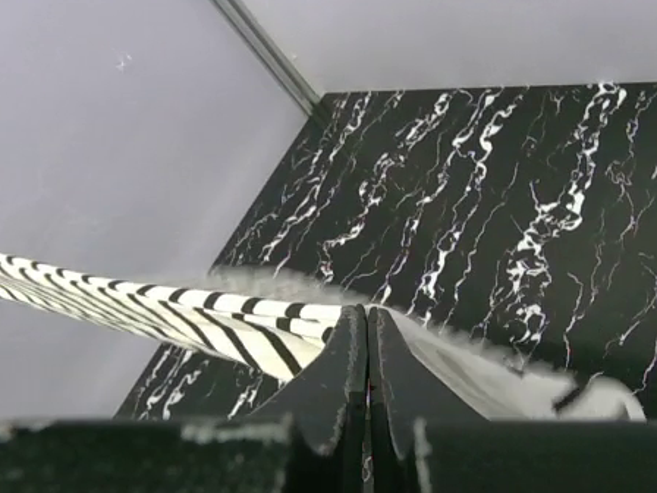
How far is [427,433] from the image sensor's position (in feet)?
0.13

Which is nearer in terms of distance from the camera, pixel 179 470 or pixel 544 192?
pixel 179 470

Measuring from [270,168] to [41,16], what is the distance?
1.300ft

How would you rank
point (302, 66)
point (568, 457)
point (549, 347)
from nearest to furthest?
point (568, 457) < point (549, 347) < point (302, 66)

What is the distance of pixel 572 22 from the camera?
0.62m

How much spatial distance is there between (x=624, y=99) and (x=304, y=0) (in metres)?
0.46

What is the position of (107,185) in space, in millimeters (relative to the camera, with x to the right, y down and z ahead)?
(-311, -86, 838)

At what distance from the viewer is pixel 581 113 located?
0.67 meters

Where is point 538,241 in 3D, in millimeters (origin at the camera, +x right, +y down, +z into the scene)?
(226, -6, 601)

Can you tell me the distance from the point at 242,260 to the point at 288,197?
0.12 meters

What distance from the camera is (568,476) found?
31mm

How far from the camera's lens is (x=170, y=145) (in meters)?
0.89

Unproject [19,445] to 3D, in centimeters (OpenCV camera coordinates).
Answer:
(-1.8, 1.2, 3.5)

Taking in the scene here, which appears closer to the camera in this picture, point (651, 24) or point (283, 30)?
point (651, 24)

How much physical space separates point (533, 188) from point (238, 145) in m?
0.51

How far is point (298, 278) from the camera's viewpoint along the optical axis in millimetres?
789

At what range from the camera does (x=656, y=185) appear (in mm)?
558

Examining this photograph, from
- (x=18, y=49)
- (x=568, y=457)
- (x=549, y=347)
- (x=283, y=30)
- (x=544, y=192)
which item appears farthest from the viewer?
(x=283, y=30)

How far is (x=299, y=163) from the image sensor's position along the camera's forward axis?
94.5cm

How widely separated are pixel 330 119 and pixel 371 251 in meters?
0.32

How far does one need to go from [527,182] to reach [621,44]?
0.18 m

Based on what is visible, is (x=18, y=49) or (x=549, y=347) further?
(x=18, y=49)

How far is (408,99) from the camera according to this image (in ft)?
2.88
